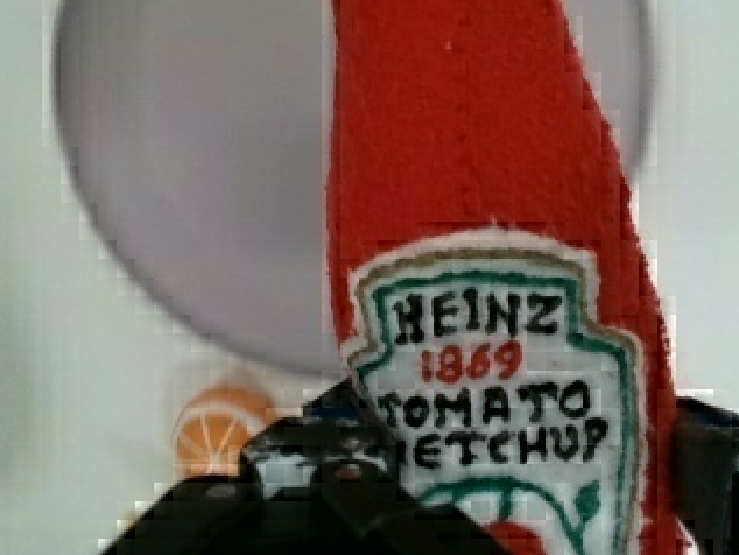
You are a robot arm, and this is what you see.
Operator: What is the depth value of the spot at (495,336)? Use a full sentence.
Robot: The photo places the spot at (495,336) at a depth of 127 millimetres.
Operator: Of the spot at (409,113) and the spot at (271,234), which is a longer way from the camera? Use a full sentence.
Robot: Comparing the spot at (271,234) and the spot at (409,113), the more distant object is the spot at (271,234).
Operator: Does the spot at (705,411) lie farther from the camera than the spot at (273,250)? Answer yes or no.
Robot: No
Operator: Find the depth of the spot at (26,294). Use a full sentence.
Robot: The distance between the lens and the spot at (26,294) is 329 millimetres.
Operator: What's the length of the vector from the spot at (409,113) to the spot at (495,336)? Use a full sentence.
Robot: The spot at (409,113) and the spot at (495,336) sit about 43 millimetres from each other.
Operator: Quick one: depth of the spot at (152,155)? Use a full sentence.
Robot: From where the picture was taken, the spot at (152,155) is about 318 millimetres away.
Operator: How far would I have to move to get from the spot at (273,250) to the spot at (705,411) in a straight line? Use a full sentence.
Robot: The vector from the spot at (273,250) to the spot at (705,411) has a length of 211 millimetres.
